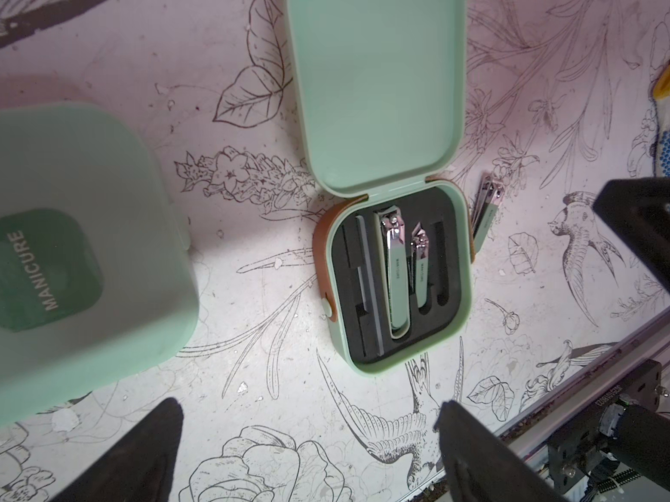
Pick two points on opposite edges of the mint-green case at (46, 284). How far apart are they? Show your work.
Real span ≈ 10.8 cm
Edges: (25, 108), (60, 401)
Span in the image = √((60 - 25)² + (401 - 108)²) = 295 px
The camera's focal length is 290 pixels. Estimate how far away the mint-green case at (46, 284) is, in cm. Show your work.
Depth = focal length × real span / span in the image = 290 × 10.8 / 295 = 10.6 cm
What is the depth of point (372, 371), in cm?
19.2
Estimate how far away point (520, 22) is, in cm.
21.1
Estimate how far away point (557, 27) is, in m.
0.23
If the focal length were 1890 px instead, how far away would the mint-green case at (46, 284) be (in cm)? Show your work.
Depth = focal length × real span / span in the image = 1890 × 10.8 / 295 = 69.2 cm
